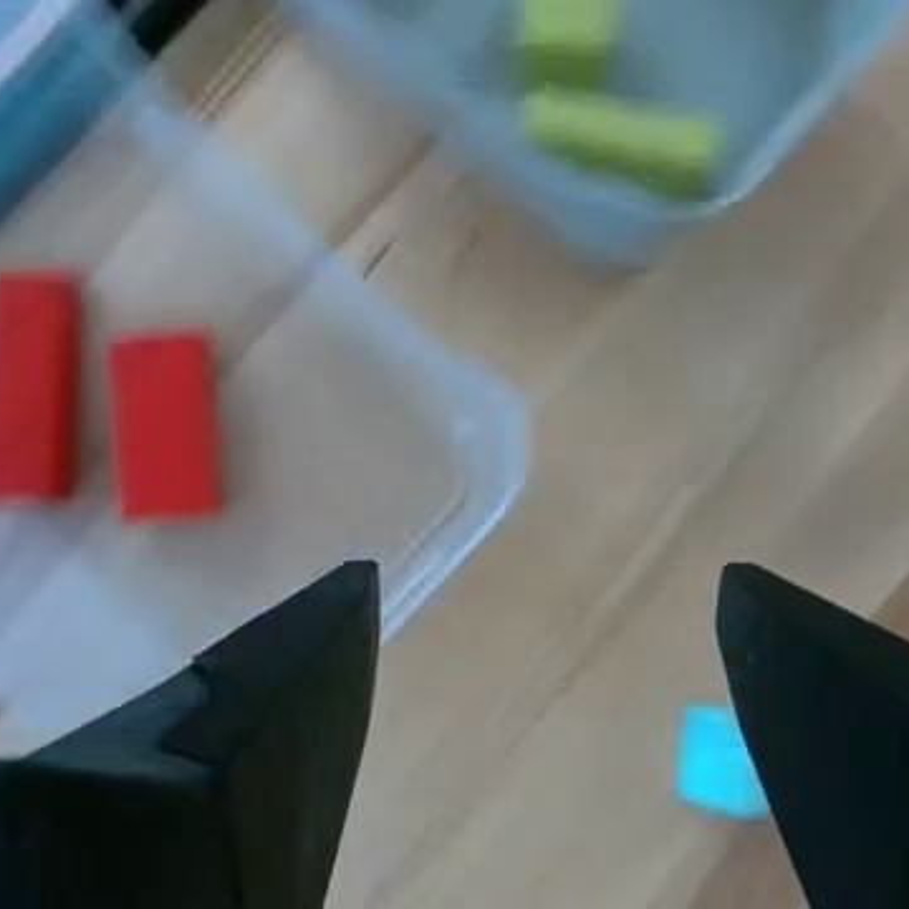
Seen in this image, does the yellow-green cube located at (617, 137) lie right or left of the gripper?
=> Right.
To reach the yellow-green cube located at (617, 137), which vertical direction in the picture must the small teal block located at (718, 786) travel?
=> Up.
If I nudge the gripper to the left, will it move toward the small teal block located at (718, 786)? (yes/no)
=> No.
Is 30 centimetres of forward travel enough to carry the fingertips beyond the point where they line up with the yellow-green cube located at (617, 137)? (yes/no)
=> Yes.
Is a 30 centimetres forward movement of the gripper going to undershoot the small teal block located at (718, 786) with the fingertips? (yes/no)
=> No.
